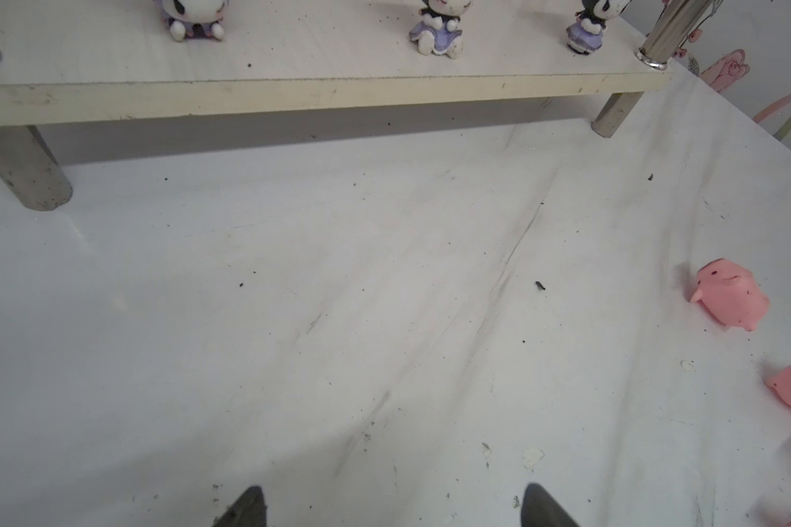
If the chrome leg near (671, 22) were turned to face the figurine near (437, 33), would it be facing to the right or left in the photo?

left

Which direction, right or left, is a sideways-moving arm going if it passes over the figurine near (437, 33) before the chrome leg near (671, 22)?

right

